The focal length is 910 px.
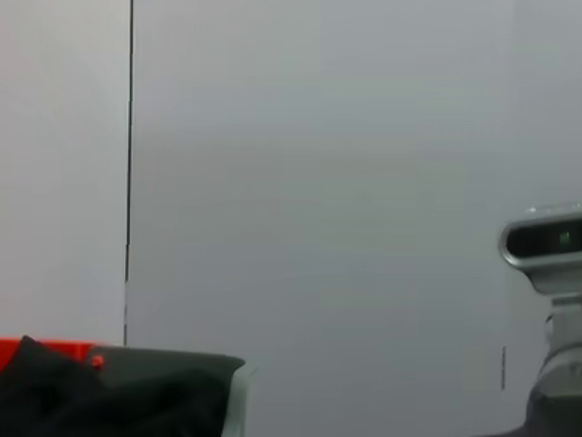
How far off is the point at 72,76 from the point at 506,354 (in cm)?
48.2

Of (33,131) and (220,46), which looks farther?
(220,46)

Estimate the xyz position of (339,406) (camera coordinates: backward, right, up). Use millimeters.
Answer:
(-889, 48, -185)

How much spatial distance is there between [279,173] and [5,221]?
0.28 meters

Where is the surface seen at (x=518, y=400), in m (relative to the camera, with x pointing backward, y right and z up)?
(-0.861, 0.216, -0.173)

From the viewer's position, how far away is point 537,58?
4.597ft

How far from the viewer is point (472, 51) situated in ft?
2.87

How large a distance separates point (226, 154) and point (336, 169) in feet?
0.37

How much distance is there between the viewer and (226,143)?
3.018ft

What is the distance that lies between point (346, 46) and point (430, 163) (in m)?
0.14

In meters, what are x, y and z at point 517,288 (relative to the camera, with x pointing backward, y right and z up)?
(-0.863, 0.215, -0.067)

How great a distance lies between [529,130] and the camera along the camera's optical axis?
4.597 feet

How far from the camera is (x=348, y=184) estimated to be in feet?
2.94

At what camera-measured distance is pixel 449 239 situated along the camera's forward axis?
2.874 feet

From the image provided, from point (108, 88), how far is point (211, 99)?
10.1 centimetres

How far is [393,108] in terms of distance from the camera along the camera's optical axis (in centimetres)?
88.8

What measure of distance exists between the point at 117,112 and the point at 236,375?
1.532 ft

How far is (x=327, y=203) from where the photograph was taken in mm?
900

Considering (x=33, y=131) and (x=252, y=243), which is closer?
(x=33, y=131)

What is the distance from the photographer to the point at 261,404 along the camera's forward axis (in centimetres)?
90.5
